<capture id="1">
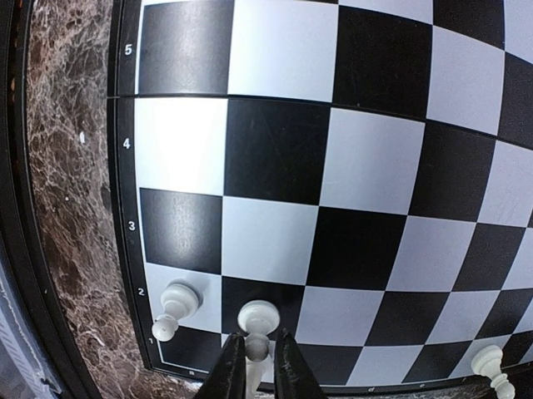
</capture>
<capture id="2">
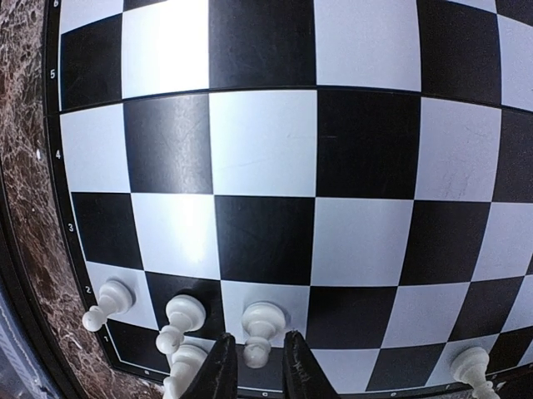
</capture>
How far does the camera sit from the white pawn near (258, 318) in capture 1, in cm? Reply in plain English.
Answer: Somewhere near 10.1 cm.
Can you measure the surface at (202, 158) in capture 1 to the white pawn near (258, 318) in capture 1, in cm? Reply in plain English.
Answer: Around 6.2 cm, point to point.
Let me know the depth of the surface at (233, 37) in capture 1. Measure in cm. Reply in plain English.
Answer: 7.7 cm, roughly.
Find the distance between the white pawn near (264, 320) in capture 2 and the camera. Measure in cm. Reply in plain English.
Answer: The camera is 9.4 cm from the white pawn near (264, 320) in capture 2.
